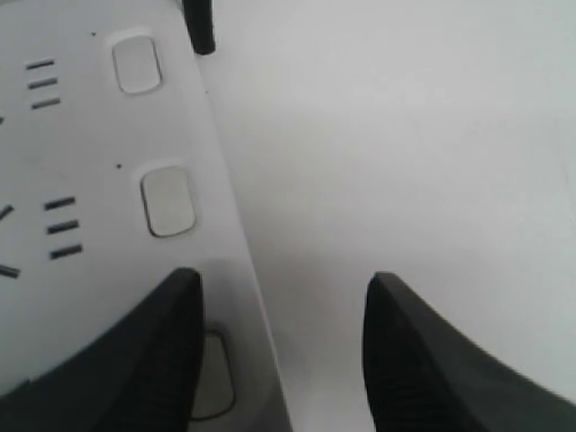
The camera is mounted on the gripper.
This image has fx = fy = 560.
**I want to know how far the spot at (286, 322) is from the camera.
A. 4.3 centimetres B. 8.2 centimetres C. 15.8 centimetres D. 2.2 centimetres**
C.

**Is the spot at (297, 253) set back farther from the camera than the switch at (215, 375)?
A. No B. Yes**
B.

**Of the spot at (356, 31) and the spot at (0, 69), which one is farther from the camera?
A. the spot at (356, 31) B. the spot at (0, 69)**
A.

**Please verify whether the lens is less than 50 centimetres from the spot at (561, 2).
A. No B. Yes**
B.

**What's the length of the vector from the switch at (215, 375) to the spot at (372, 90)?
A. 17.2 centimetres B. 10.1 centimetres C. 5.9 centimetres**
B.

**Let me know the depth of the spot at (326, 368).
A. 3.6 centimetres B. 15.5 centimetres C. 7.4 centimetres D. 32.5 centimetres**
B.

